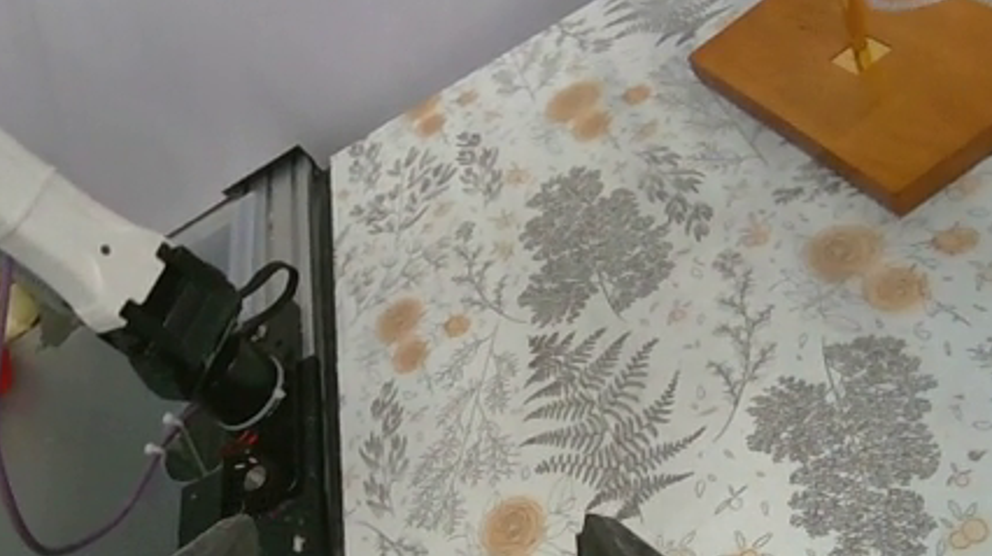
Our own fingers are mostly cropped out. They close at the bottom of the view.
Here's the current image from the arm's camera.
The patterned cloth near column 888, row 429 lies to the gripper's right.
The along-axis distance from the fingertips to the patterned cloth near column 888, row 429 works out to 195 mm.
